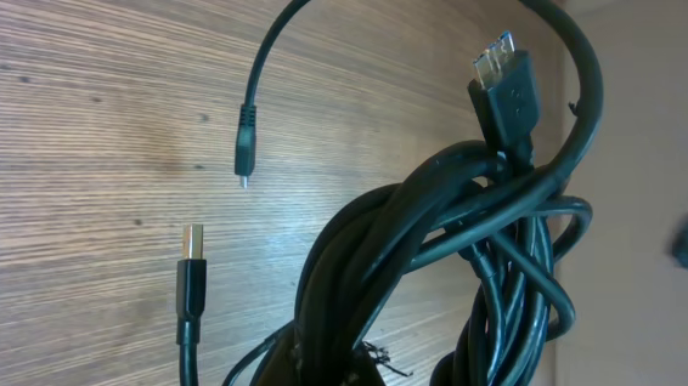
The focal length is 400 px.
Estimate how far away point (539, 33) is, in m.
0.656
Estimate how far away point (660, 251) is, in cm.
65.4
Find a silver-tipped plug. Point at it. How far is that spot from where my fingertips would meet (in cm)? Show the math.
Where the fingertips would meet: pixel (318, 358), depth ≈ 9.5 cm
Silver-tipped plug: pixel (496, 55), depth ≈ 9.3 cm
Forward = object depth − fingertip depth = 9.3 − 9.5 = -0.2 cm
Right of the fingertips ≈ 4.2 cm
Down from the fingertips ≈ -7.3 cm
Straight-line distance = √(forward² + right² + down²) = √((-0.2)² + 4.2² + (-7.3)²) = 8.4 cm
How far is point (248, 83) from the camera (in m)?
0.295
